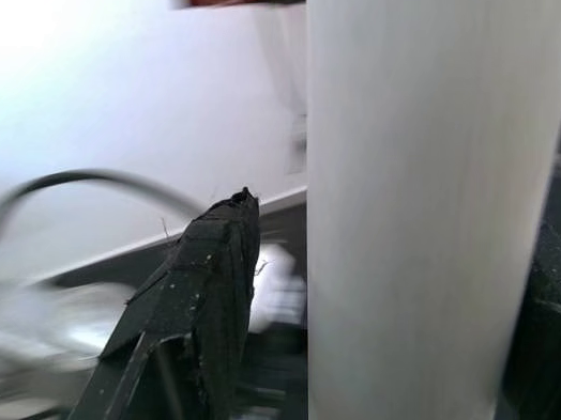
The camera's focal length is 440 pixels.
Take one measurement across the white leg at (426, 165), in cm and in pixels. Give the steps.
Real size ≈ 3.5 cm
Edge pixels: (307, 165), (552, 165)
Size in the image = 552 − 307 = 245 px
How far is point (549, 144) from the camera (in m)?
0.058
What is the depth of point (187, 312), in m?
0.064
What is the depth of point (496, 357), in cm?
6.8
